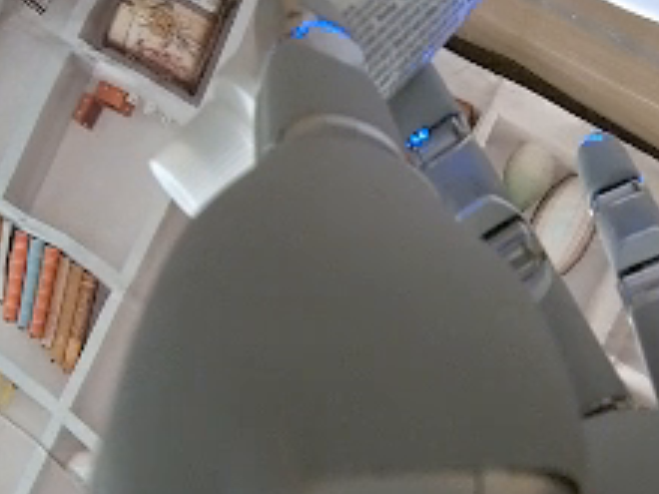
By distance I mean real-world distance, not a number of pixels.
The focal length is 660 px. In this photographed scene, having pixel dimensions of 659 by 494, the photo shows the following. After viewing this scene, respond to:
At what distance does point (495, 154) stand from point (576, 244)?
114 mm

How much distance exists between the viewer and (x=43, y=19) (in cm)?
84.5

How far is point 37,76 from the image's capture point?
84.5 cm

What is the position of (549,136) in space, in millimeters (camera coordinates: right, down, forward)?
(219, -100, 626)

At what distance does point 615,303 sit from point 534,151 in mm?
159

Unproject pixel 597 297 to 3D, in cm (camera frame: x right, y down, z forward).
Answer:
(26.5, 4.6, 61.9)

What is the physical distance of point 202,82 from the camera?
31.28 inches

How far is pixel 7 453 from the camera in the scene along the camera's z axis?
2.816 ft

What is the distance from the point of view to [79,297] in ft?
2.755

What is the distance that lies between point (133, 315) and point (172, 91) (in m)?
0.244

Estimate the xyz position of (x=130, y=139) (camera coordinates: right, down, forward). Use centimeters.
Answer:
(-22.6, -11.7, 82.5)

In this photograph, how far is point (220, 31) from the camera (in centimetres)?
78.4

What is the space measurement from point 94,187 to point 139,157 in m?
0.066

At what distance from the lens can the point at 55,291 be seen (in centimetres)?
85.2

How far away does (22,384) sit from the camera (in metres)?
0.857

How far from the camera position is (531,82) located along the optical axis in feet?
2.090
